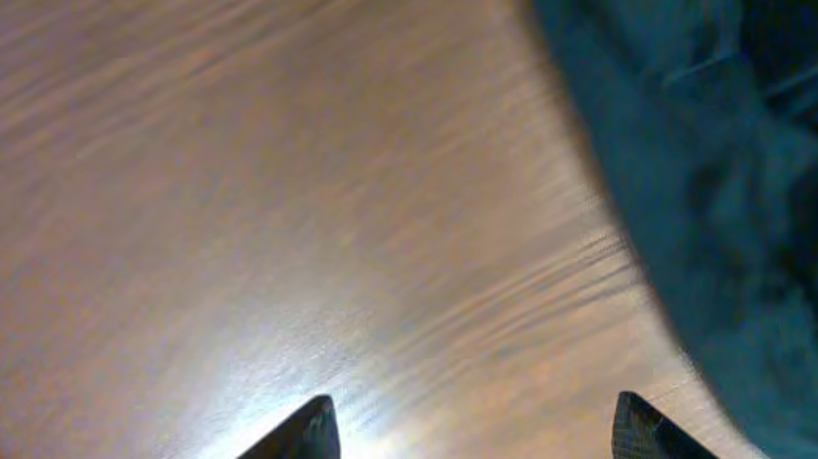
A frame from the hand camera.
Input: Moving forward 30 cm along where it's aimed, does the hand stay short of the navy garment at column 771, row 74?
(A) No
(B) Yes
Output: (A)
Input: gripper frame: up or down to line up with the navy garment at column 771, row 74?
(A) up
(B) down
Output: (A)
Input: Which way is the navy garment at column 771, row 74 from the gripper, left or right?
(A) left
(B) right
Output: (B)
